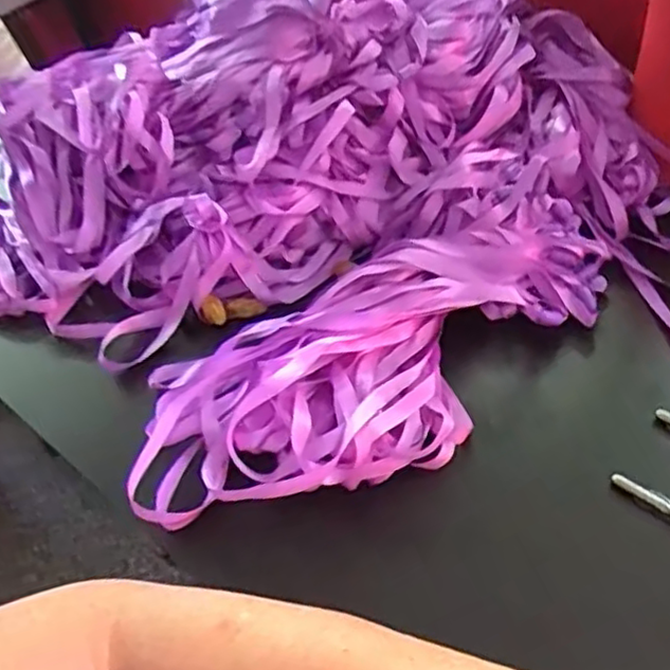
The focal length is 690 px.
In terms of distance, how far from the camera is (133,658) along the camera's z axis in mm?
270

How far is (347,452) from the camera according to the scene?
34.8 cm

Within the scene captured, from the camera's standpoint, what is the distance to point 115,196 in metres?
0.540

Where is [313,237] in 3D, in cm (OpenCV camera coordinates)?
(-1.3, -6.7, 49.3)

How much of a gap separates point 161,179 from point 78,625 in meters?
0.327

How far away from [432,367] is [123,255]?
0.225m

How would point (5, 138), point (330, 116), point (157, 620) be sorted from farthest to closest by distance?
point (5, 138) > point (330, 116) > point (157, 620)

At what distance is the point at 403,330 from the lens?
0.409 meters

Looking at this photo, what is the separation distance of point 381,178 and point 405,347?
134 millimetres

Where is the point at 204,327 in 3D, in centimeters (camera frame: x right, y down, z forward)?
(-8.6, -0.4, 48.5)

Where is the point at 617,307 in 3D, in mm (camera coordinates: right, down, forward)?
(183, -18, 431)

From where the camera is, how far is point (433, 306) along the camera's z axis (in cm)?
41.5

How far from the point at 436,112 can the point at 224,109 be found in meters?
0.142

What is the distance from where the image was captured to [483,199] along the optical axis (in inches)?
17.36

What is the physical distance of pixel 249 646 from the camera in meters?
0.266

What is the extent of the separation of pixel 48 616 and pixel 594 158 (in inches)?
16.02

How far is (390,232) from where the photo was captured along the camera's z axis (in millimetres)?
472

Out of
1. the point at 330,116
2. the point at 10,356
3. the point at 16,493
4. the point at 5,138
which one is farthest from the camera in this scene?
the point at 16,493

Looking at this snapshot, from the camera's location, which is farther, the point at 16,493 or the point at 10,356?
the point at 16,493

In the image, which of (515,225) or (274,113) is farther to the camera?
(274,113)

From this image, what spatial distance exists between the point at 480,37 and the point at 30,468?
1349mm

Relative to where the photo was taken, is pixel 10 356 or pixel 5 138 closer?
pixel 10 356

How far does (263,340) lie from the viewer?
1.354 ft
